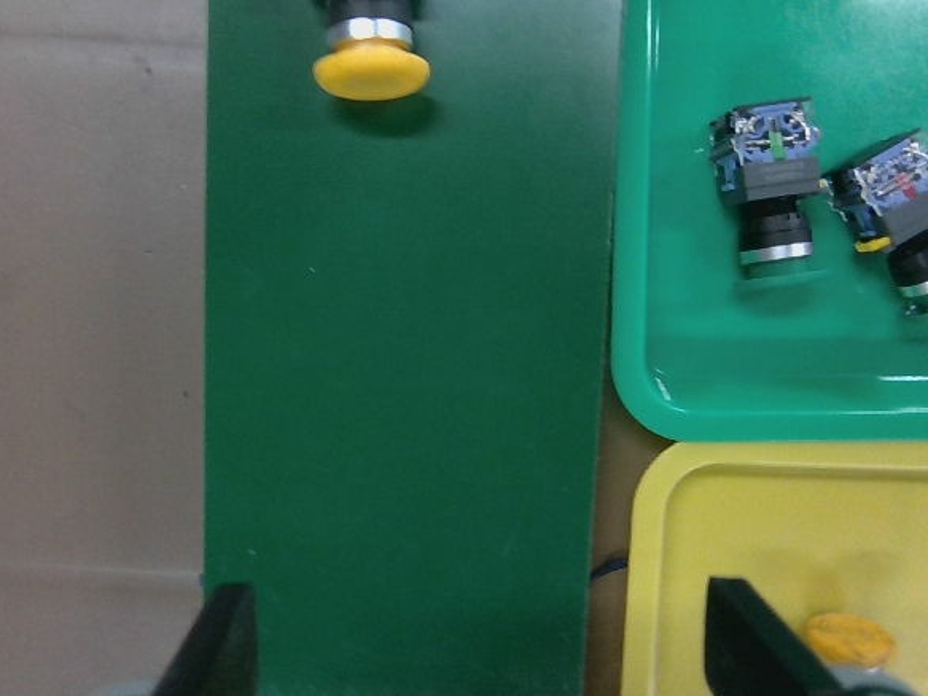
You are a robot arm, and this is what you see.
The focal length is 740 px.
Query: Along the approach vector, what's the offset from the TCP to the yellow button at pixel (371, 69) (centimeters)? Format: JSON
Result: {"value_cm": 9.6}
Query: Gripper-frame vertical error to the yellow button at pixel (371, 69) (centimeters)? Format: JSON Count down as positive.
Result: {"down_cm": -13.7}
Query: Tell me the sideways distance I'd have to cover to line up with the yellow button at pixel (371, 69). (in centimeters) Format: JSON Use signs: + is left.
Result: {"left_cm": 2.9}
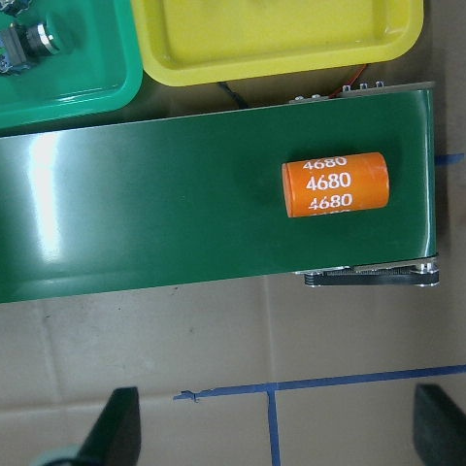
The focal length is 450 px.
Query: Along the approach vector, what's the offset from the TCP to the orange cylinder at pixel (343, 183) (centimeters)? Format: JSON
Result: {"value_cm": 21.5}
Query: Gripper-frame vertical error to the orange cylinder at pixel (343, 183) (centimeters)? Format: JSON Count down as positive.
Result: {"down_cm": -7.9}
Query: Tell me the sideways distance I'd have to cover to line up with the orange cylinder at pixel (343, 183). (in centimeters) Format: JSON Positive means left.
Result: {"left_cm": -7.1}
